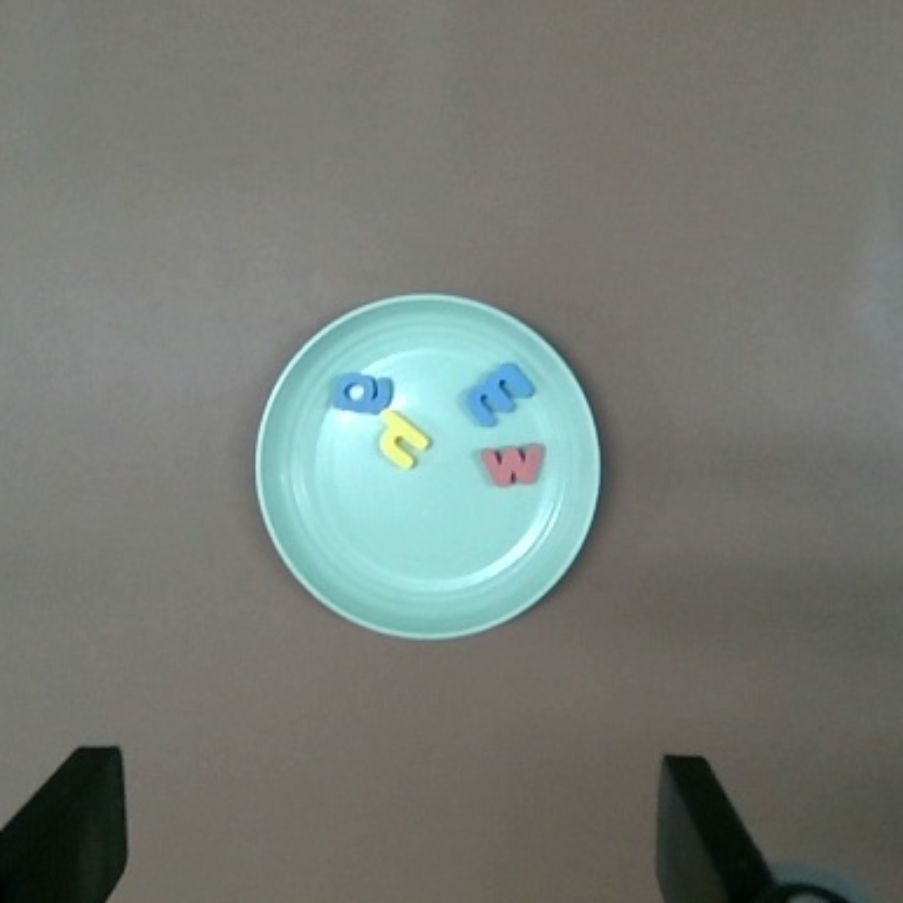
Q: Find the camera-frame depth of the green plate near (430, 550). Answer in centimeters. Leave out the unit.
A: 54.9
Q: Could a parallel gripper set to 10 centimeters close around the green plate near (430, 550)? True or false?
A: False
